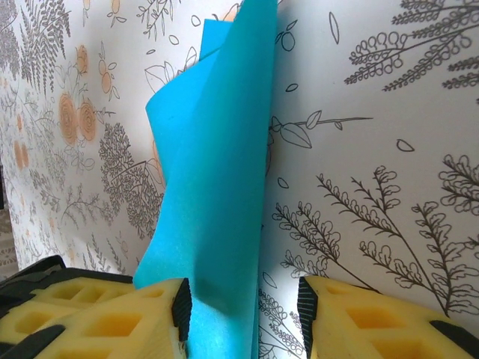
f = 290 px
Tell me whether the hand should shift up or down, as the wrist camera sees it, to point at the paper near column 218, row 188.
up

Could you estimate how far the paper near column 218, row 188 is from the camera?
8.2 cm

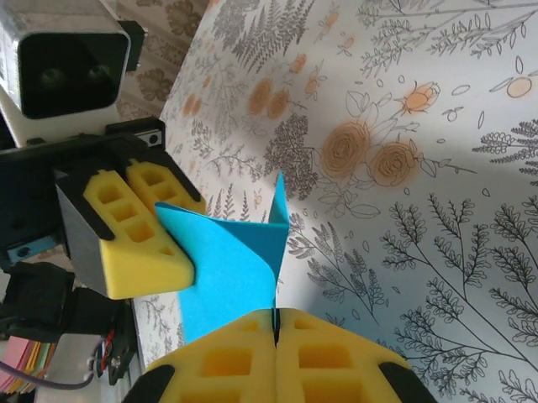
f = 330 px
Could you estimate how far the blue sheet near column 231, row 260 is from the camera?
11.8 cm

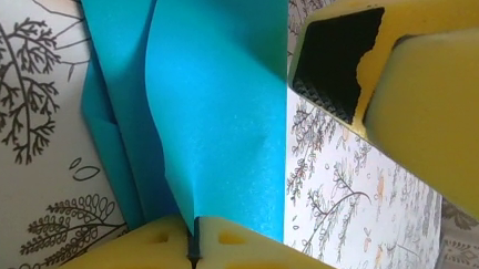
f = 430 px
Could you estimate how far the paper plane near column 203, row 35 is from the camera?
9.0 cm

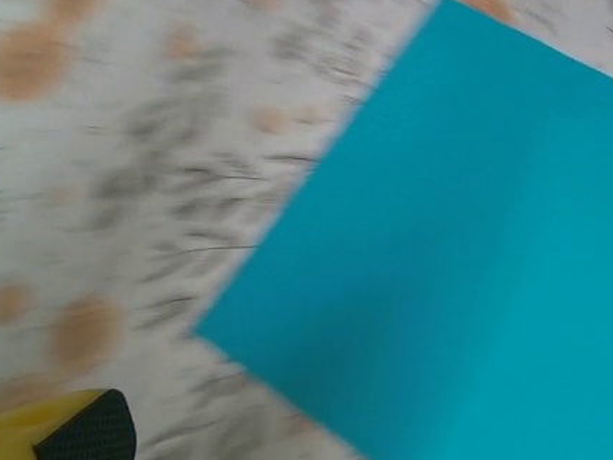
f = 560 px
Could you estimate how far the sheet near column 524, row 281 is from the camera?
22.4 cm

